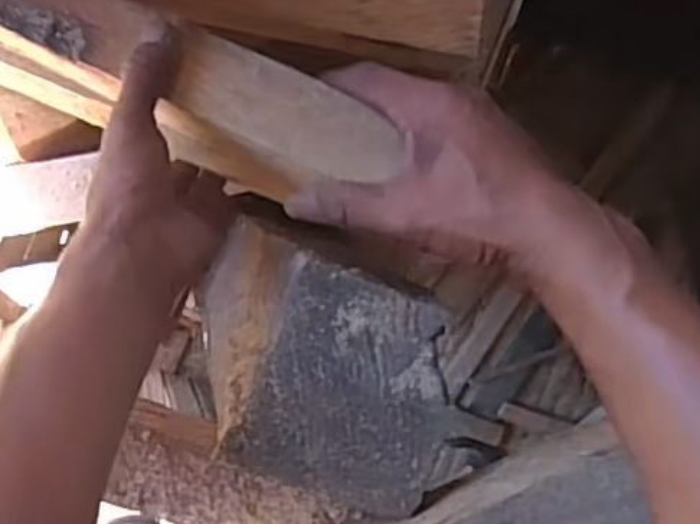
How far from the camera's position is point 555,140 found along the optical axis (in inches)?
51.08

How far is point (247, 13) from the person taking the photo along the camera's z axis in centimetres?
55.1

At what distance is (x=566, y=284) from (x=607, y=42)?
0.94 meters

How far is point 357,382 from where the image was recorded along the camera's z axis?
41.3 cm

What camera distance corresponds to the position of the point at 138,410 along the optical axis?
43.4cm

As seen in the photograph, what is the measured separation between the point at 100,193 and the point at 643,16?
997 mm

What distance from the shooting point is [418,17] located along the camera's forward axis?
57.3 cm

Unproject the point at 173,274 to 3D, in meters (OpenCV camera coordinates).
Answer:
(-0.084, 0.006, 0.402)

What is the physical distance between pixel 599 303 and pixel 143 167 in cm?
20.9

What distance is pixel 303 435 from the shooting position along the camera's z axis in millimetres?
415

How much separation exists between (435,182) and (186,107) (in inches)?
5.34

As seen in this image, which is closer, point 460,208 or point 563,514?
point 460,208

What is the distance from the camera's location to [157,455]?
1.373 feet

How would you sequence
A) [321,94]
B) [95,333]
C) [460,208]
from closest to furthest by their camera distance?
[95,333]
[460,208]
[321,94]

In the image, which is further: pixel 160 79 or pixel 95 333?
pixel 160 79

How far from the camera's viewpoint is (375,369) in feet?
1.35

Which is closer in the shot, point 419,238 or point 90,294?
point 90,294

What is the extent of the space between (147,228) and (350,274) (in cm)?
9.7

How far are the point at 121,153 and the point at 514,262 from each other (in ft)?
0.61

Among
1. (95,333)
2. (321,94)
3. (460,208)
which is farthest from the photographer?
(321,94)

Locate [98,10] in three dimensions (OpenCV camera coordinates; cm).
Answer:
(-13.5, -13.6, 44.1)

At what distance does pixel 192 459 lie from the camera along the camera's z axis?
1.388ft

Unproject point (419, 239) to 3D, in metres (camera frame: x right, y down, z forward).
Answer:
(0.030, -0.011, 0.399)
